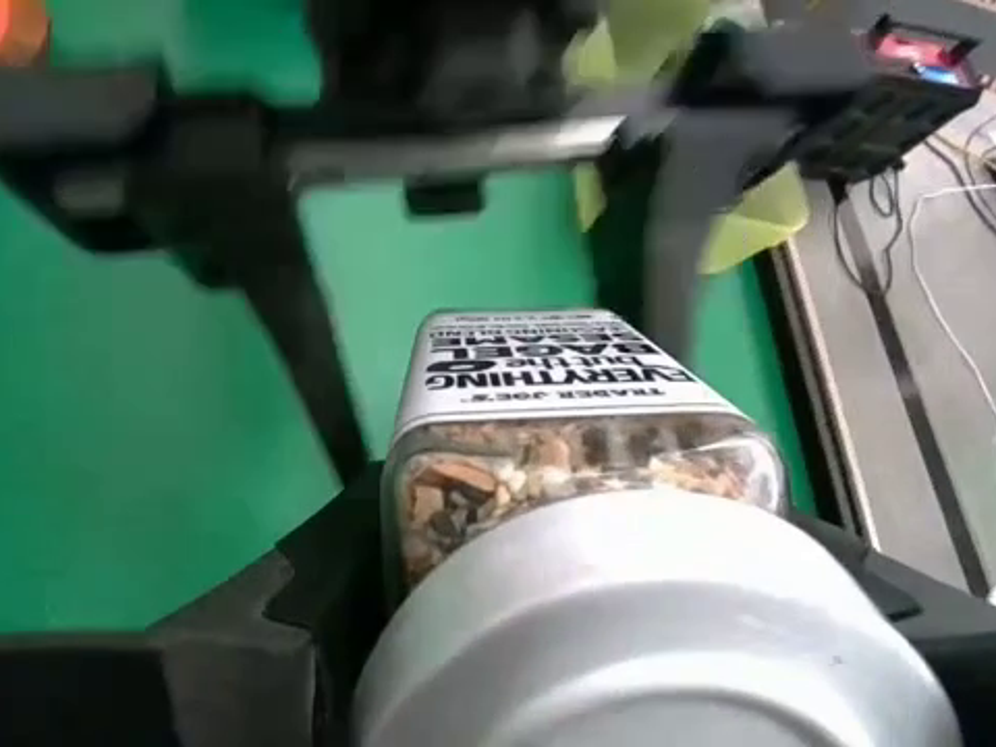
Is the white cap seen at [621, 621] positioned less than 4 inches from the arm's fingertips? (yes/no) yes
